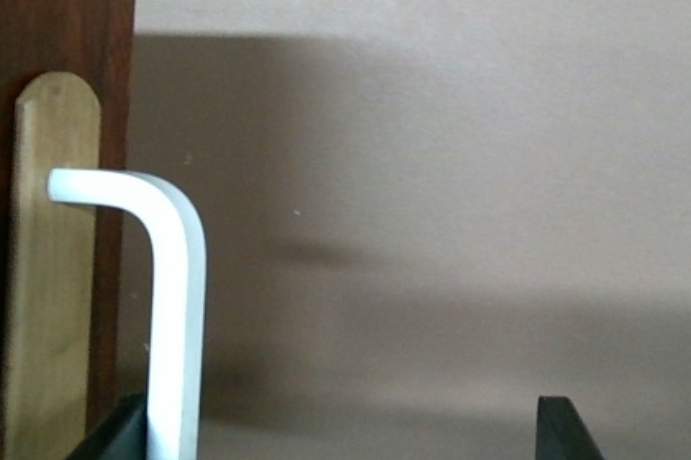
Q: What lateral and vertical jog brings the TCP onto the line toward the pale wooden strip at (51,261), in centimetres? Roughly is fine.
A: 7 centimetres left, 4 centimetres up
